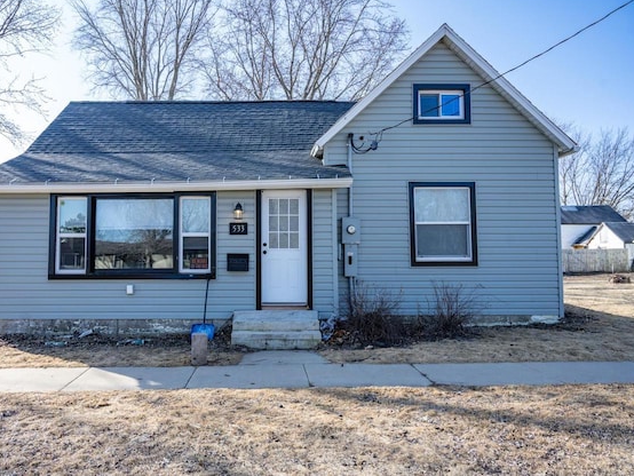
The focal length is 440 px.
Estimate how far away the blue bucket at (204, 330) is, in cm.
741.2
